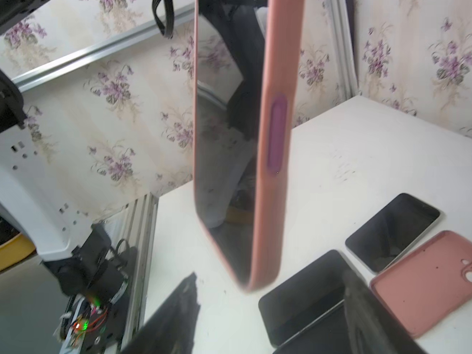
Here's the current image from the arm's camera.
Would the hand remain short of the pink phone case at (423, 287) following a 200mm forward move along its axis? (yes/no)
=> no
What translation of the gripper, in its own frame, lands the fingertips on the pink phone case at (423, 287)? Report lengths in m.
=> Move 0.205m right, 0.205m down and 0.150m forward.
